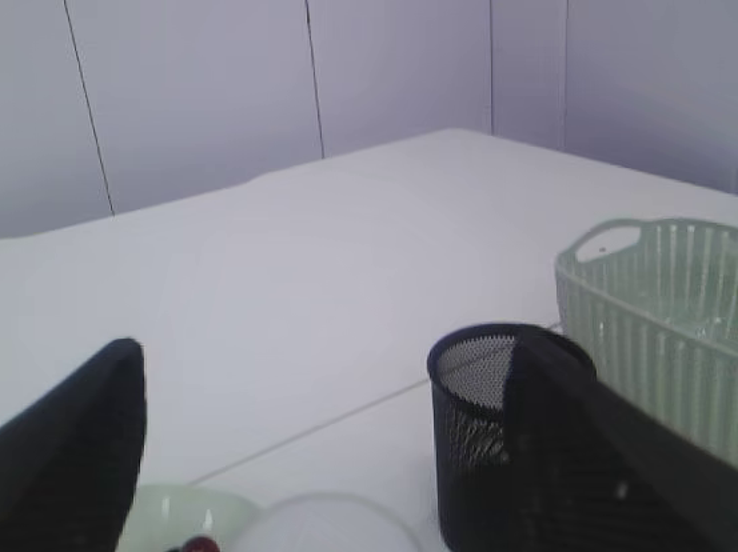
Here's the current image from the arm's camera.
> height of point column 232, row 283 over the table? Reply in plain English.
Measured up from the table, point column 232, row 283 is at 0.0 in.
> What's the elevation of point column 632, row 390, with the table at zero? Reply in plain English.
Point column 632, row 390 is 1.4 in above the table.
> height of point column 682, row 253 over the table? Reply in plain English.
Measured up from the table, point column 682, row 253 is at 2.7 in.
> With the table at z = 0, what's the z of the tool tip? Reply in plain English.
The tool tip's height over the table is 9.1 in.
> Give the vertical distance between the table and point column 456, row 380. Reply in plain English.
Measured up from the table, point column 456, row 380 is at 3.2 in.
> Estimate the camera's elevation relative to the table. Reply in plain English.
The camera is 11.9 in above the table.
